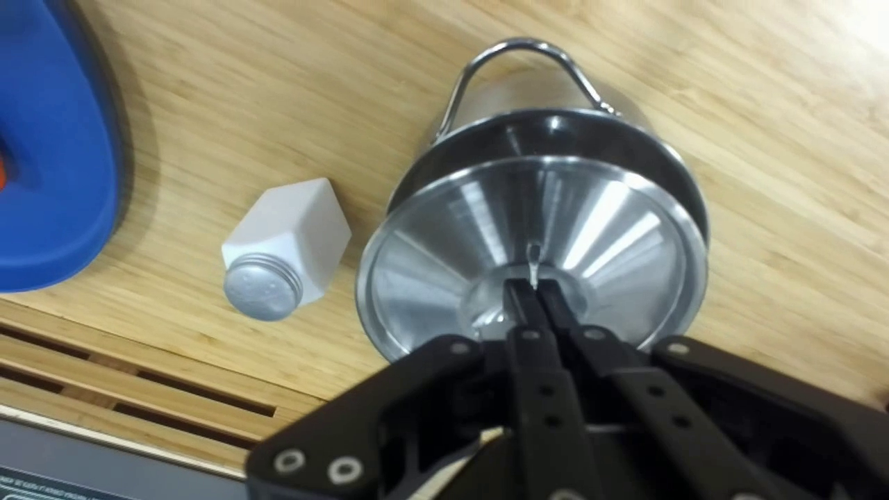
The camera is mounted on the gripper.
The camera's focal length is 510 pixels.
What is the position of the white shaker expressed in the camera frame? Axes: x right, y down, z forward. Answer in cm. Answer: (-6.5, -0.4, 20.6)
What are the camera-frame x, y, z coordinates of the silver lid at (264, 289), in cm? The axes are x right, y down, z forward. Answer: (-7.3, 1.5, 20.5)
